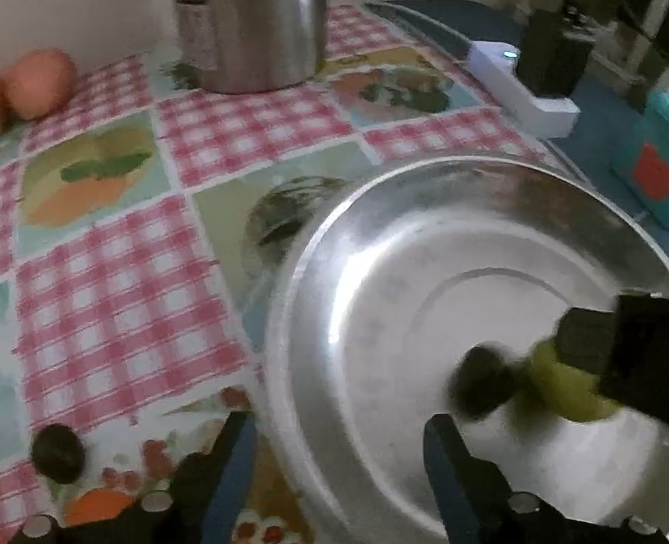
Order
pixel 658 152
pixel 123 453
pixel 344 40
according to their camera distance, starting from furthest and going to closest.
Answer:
pixel 344 40
pixel 658 152
pixel 123 453

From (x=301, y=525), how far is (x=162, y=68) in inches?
15.38

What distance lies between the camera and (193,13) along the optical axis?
0.258m

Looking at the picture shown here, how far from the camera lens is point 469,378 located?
18.5 cm

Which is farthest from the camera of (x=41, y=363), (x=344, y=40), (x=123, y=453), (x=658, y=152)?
(x=344, y=40)

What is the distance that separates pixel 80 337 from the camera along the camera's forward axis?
0.623ft

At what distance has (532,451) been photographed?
0.167 metres

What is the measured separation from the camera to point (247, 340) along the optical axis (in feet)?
0.637

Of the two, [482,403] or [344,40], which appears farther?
[344,40]

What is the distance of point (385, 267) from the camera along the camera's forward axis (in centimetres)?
21.5

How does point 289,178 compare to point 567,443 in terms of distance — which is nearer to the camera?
point 567,443

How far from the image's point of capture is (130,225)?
23.1cm

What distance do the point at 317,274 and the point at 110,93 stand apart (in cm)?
29.2

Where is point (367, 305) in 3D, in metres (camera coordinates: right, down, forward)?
(0.016, 0.016, 0.203)

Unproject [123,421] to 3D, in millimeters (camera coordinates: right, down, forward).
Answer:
(-98, 67, 168)

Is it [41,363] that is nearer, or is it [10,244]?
[41,363]

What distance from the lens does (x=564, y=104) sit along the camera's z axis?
28.7 centimetres

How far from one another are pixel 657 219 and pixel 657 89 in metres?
0.201

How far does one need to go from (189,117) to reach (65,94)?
152 millimetres

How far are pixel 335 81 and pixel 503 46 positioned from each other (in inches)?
6.66

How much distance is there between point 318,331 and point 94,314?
0.122 metres

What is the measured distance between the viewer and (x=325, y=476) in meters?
0.134

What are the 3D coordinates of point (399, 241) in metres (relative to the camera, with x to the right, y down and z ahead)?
(0.035, -0.016, 0.222)
